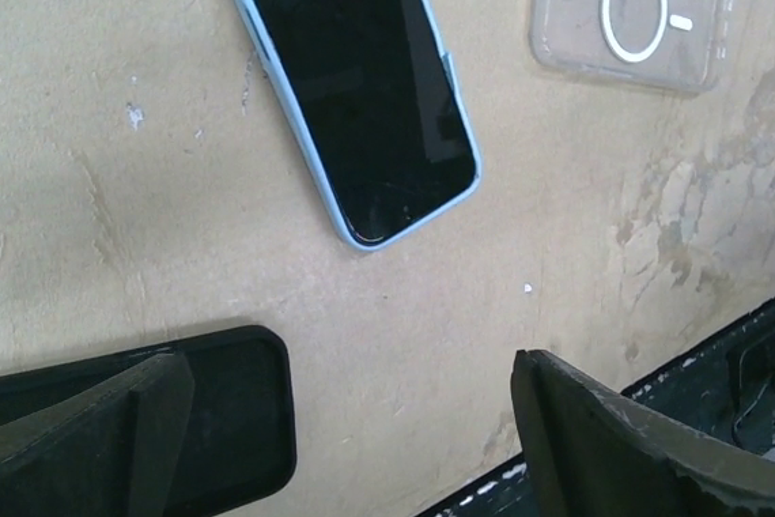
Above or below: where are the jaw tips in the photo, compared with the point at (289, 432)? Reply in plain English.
In the photo, the jaw tips are above the point at (289, 432).
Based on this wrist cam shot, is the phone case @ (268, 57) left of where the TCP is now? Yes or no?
Yes.
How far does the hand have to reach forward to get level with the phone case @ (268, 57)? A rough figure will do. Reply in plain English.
The approach depth from the fingertips to the phone case @ (268, 57) is about 12 centimetres.
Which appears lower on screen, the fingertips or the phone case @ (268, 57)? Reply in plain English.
In the camera image, the fingertips appear lower than the phone case @ (268, 57).
